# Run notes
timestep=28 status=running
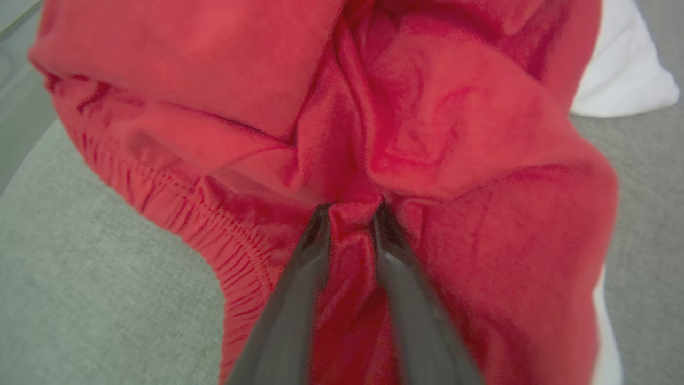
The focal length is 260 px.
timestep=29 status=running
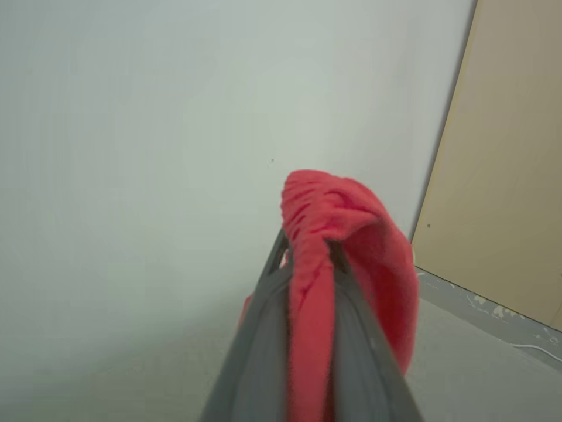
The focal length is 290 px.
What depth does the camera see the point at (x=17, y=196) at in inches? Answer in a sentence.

The camera depth at the point at (x=17, y=196) is 14.1 inches.

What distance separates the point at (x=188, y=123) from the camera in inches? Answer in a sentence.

The range from the camera to the point at (x=188, y=123) is 19.1 inches.

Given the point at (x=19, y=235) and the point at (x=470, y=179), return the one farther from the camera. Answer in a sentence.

Between the point at (x=470, y=179) and the point at (x=19, y=235), the one that lies farther from the camera is the point at (x=470, y=179).

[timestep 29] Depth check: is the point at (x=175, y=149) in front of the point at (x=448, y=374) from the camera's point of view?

No

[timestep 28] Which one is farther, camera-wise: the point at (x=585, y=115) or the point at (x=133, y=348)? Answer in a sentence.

Comparing the point at (x=133, y=348) and the point at (x=585, y=115), the more distant object is the point at (x=585, y=115).

